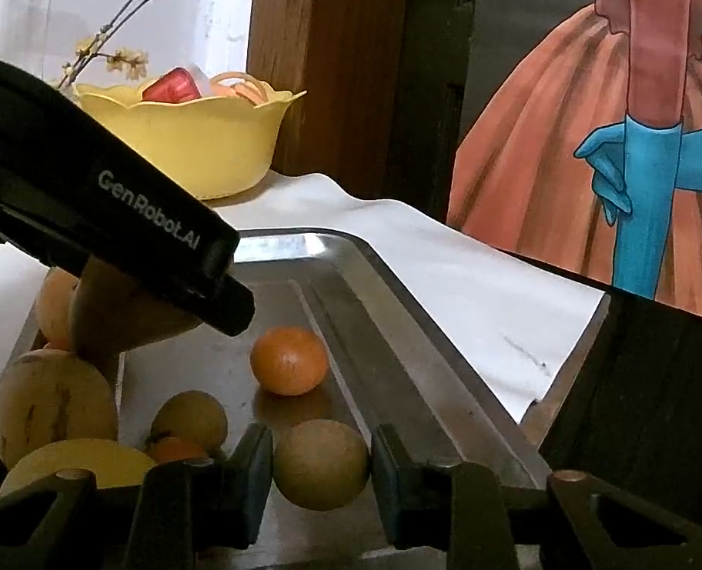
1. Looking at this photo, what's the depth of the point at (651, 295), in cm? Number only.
67.5
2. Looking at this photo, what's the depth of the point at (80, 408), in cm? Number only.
16.8
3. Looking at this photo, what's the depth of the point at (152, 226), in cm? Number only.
12.2
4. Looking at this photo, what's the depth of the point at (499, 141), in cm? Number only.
72.4
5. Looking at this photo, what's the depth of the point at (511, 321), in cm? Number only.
36.0
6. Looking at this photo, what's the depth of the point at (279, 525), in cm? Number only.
18.0
